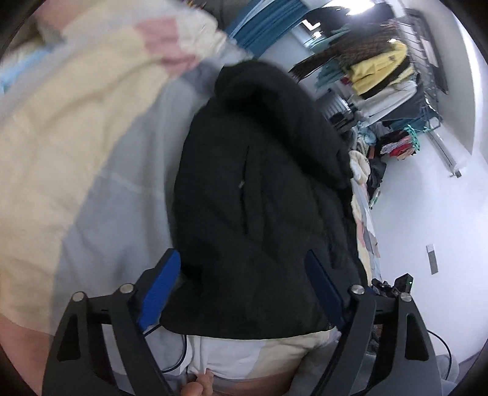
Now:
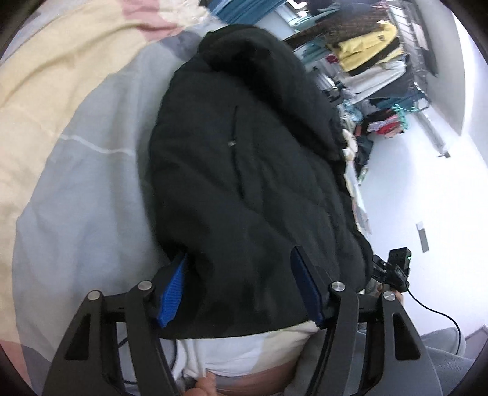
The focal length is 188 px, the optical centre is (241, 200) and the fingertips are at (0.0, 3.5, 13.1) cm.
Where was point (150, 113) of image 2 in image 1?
[174, 154]
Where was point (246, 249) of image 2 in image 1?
[245, 274]
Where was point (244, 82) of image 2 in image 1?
[256, 120]
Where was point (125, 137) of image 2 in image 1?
[155, 178]
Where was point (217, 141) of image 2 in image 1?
[229, 183]
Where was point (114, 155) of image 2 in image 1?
[146, 194]
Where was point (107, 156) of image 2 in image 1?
[140, 194]
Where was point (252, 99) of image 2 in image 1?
[263, 137]
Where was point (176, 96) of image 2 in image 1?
[196, 142]
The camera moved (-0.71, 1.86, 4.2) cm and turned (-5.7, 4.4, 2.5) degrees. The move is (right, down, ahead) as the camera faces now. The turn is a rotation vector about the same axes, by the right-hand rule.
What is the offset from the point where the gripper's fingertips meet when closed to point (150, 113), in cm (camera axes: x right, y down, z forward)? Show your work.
Match in image 1: (174, 154)
Lens distortion: too large to triangulate
Estimated depth ~ 17.0 cm
Right of the camera ~ -9.9 cm
Down from the camera ~ -9.5 cm
From the fingertips = (right, down, depth) - fingertips = (-9.9, -9.5, 17.0) - (0.0, 3.5, 13.1) = (-9.9, -13.0, 3.9) cm
Is that point where the fingertips would close? no
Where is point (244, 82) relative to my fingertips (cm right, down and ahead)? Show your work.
Match in image 1: (256, 120)
Lens distortion: too large to triangulate
Estimated depth ~ 26.4 cm
Right of the camera ~ 0.4 cm
Down from the camera ~ -19.5 cm
From the fingertips = (right, down, depth) - fingertips = (0.4, -19.5, 26.4) - (0.0, 3.5, 13.1) = (0.4, -23.0, 13.3) cm
Is that point where the fingertips would close? no
